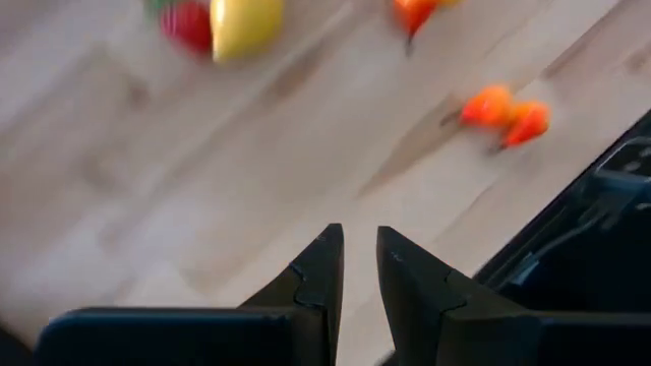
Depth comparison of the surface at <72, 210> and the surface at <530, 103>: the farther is the surface at <530, 103>.
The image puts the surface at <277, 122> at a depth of 23.6 cm.
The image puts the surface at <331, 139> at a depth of 24.5 cm.
